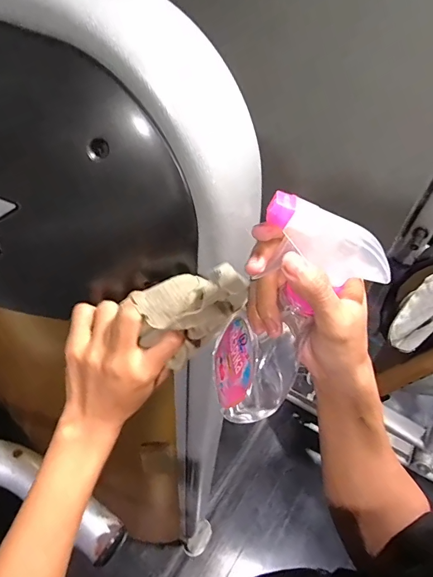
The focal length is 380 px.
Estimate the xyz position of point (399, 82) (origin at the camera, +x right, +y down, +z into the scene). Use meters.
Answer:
(0.636, -0.715, 1.331)

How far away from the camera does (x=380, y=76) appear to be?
134.5cm

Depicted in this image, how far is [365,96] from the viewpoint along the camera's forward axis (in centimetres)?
144.2

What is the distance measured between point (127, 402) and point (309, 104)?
159.3 centimetres

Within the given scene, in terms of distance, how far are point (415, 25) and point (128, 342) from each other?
1.34 meters

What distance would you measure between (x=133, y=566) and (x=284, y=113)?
178.1cm

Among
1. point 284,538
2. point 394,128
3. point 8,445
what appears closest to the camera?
point 8,445

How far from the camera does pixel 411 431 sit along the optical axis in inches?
53.44

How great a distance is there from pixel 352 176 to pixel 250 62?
2.162 feet

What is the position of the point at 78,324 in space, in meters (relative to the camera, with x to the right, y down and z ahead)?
(-0.115, 0.030, 0.319)

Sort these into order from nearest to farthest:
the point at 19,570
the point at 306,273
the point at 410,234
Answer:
the point at 306,273
the point at 19,570
the point at 410,234

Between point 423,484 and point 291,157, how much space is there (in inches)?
57.37

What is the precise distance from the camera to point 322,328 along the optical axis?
0.780 feet

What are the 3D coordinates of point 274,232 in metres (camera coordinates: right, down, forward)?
(0.035, -0.034, 0.233)

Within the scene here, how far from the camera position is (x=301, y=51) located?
144.3 cm

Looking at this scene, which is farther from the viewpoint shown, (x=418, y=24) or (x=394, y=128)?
(x=394, y=128)

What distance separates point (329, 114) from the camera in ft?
5.15

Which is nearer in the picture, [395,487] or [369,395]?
[369,395]

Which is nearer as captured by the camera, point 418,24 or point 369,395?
point 369,395

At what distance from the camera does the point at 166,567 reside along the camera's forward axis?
1216 mm

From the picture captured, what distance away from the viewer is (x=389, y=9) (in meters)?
1.18

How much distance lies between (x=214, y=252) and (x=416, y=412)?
1.65m

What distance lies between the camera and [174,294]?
29.9 centimetres
